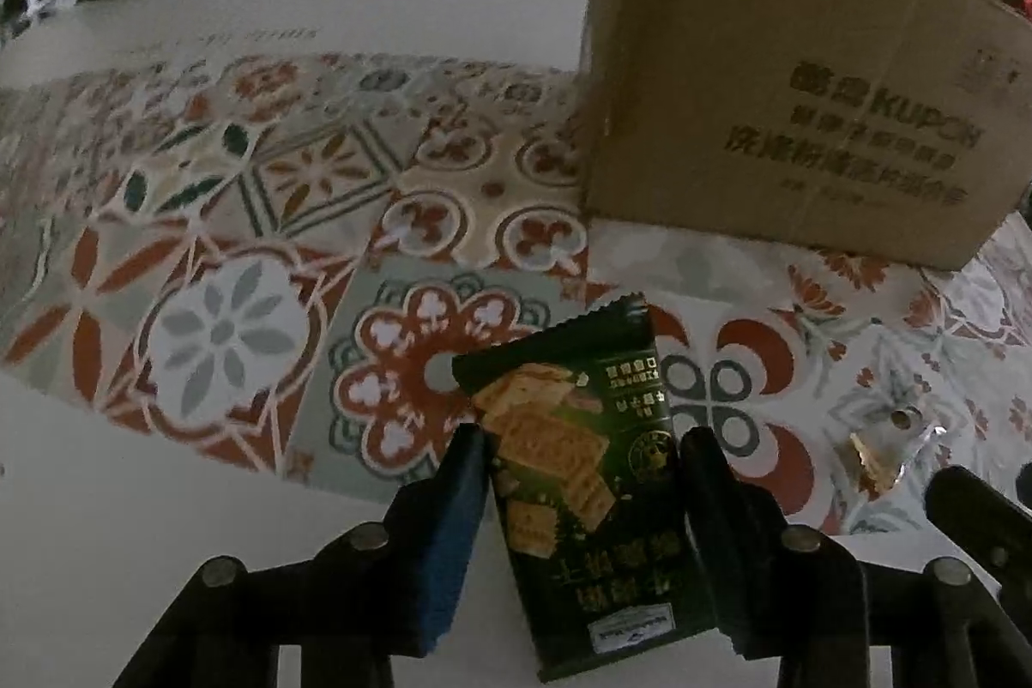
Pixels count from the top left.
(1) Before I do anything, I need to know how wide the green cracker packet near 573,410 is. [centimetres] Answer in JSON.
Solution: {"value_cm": 4.1}
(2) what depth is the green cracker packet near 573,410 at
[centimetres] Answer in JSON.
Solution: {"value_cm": 12.0}
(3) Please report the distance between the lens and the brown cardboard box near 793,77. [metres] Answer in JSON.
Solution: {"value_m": 0.171}
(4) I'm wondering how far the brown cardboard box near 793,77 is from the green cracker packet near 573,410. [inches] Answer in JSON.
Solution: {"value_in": 5.7}
